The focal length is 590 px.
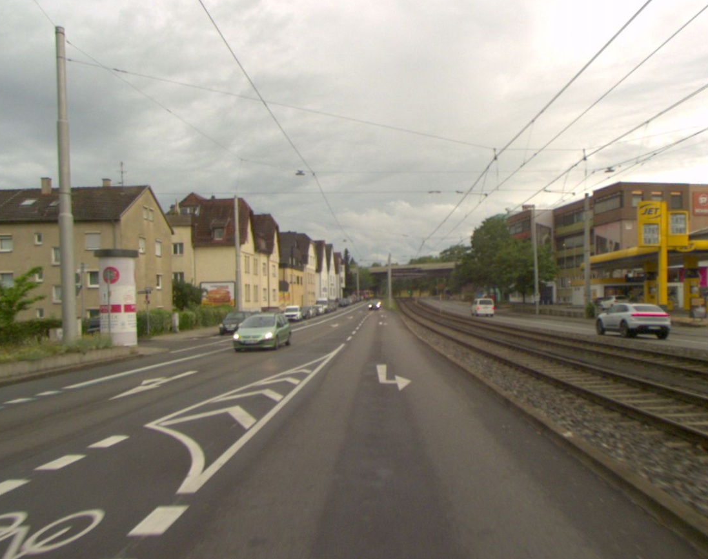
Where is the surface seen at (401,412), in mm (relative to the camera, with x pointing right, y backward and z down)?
(772, -9207, 2141)

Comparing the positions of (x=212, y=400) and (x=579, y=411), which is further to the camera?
(x=212, y=400)

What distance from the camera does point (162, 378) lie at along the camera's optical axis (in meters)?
15.6

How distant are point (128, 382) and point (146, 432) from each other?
691cm

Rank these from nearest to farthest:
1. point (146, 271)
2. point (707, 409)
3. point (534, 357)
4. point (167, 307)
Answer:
1. point (707, 409)
2. point (534, 357)
3. point (146, 271)
4. point (167, 307)

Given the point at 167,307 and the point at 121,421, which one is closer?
the point at 121,421

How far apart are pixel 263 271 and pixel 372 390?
203ft

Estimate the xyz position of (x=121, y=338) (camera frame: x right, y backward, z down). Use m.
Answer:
(-9.20, -23.63, 2.38)

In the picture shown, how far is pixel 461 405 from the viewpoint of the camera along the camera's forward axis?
31.8 ft

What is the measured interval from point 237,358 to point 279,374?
6253 millimetres

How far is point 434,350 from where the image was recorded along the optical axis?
1997 centimetres

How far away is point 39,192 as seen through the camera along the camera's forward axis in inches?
1846

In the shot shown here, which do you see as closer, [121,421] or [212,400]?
[121,421]

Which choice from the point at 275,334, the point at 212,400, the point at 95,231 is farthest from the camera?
the point at 95,231

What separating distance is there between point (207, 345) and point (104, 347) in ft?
28.6

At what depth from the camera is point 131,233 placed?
43.6 m

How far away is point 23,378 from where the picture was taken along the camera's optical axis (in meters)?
15.7

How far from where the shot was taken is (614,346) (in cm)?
2182

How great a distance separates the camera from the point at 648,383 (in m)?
12.4

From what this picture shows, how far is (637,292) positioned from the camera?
55157mm

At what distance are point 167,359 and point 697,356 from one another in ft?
58.1

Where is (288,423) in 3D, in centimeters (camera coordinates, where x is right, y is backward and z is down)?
(-97, -873, 218)

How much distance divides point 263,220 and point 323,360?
2428 inches
